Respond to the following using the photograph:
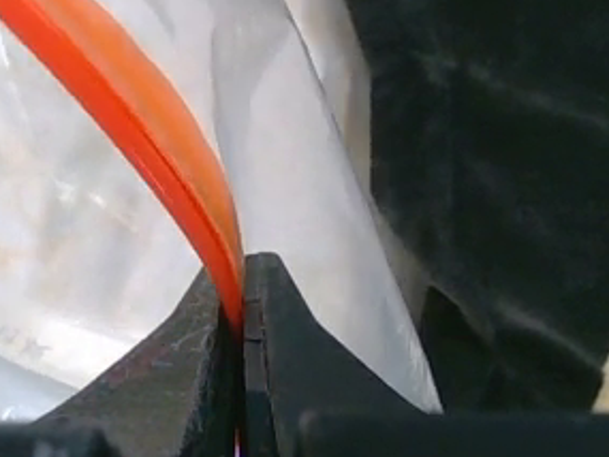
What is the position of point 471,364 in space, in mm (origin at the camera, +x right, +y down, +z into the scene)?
(70, 57, 364)

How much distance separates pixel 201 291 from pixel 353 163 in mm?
292

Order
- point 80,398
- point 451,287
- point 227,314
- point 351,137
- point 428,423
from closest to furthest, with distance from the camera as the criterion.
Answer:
1. point 428,423
2. point 80,398
3. point 227,314
4. point 451,287
5. point 351,137

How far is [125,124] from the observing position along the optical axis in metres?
0.114

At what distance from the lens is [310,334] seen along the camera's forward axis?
0.341ft

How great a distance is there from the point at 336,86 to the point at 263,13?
5.0 centimetres

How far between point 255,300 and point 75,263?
245mm

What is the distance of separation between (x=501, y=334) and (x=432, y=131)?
0.088m

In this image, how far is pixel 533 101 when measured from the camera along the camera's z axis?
0.320m

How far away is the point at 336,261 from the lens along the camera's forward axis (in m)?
0.394

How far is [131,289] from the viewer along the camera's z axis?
14.05 inches

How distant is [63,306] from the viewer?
345mm

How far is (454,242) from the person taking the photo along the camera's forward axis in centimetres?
34.9

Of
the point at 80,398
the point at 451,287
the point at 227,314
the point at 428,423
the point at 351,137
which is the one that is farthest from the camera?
the point at 351,137

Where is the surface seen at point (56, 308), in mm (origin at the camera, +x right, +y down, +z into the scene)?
(-102, 33, 344)

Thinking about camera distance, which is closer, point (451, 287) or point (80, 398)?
point (80, 398)

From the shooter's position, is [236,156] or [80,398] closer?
[80,398]

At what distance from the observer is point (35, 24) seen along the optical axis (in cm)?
11.0

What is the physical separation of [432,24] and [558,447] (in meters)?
0.334

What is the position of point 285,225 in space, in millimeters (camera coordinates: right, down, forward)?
(-9, -2, 387)

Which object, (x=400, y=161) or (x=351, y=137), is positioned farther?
(x=351, y=137)

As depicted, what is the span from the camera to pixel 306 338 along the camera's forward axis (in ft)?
0.335
